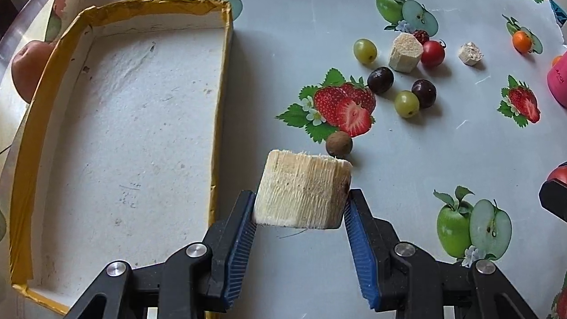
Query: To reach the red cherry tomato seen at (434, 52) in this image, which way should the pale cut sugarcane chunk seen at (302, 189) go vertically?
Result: Up
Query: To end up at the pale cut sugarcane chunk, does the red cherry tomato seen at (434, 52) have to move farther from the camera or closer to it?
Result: Closer
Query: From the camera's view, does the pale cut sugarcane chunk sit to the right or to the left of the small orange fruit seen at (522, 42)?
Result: Left
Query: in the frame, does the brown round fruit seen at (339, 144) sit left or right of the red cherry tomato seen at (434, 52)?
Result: Left
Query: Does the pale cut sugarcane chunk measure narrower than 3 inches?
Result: Yes
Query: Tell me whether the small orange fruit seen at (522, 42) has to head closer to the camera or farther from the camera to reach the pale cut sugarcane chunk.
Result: Closer
